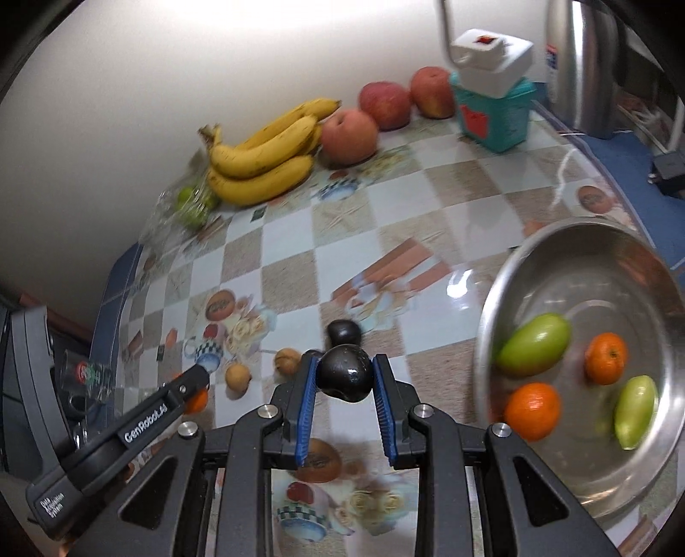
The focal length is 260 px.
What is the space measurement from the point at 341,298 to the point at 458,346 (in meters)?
0.107

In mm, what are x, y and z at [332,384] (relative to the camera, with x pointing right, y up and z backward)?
(-4, -39, -110)

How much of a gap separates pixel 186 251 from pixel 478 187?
16.46 inches

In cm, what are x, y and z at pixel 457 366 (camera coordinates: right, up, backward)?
(8.4, -5.2, -17.2)

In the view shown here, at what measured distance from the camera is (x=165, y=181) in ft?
1.364

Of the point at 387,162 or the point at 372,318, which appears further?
the point at 387,162

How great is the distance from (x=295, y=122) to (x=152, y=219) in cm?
35.7

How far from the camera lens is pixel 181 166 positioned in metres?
0.398

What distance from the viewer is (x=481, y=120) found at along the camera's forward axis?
20.7 centimetres

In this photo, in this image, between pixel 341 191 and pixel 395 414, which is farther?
pixel 341 191

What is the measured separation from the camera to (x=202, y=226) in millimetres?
384

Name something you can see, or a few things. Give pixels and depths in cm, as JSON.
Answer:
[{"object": "dark plum", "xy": [344, 374], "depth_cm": 10.9}, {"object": "bowl", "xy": [505, 282], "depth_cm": 15.1}]

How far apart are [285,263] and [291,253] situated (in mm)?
12

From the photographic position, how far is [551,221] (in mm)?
177

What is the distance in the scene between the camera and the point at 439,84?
238 millimetres

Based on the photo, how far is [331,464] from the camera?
0.175 metres

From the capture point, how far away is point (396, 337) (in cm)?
19.9

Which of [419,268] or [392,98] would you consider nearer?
[419,268]
